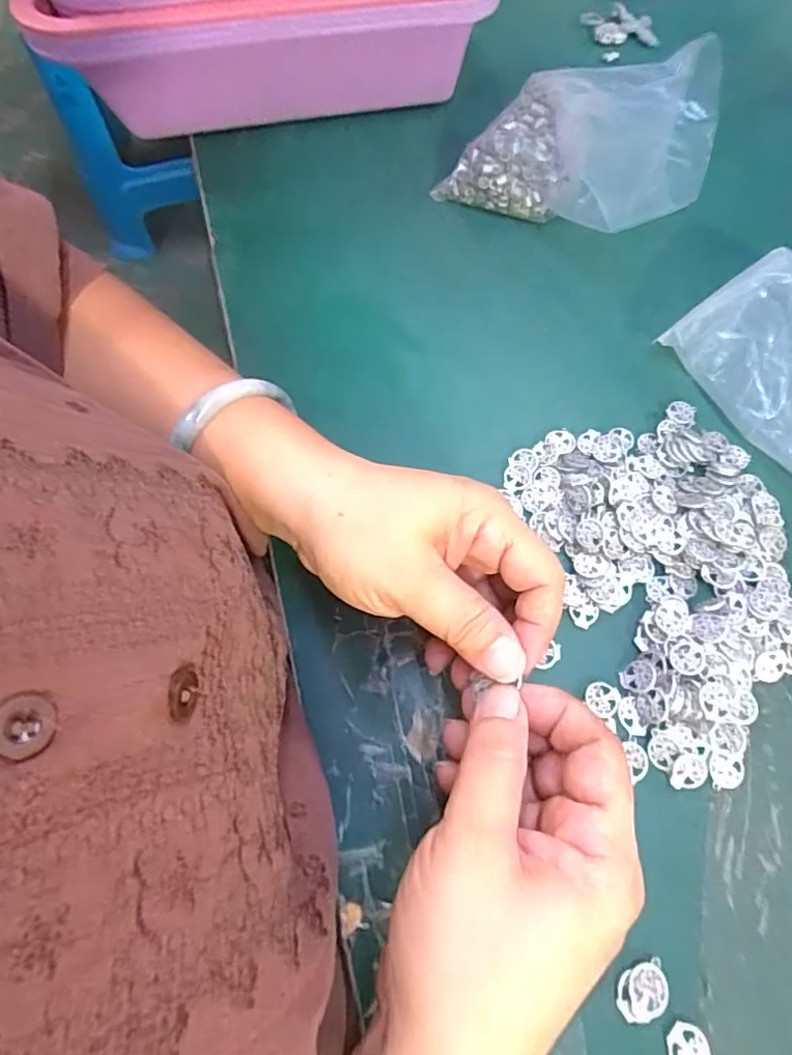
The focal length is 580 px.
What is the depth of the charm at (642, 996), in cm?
21.8
